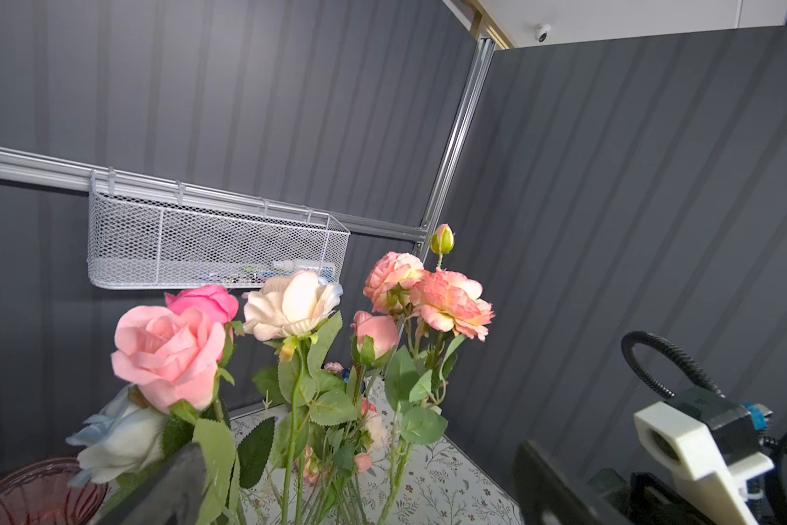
**Trimming a strip off just one side edge, which side, left or right, would you crop to cut out the pink rose at 170,346 but keep the pink vase?**
right

**A rangefinder aimed at the pink rose at 170,346 accidentally measured the pink vase instead. Is the resulting reading for the pink rose at 170,346 too low or too high?**
too high

**If the pink rose at 170,346 and the pink vase were packed into a tray keeping their left-to-right order from the photo, which end would the pink rose at 170,346 go in, right or left?**
right

**Does `assert z(the pink rose at 170,346) <= z(the pink vase)` pass, with z the distance along the camera's optical axis?**
yes

**In top-left-origin pixel coordinates, would checking whether the y of the pink rose at 170,346 exceeds the y of the pink vase return true?**
no

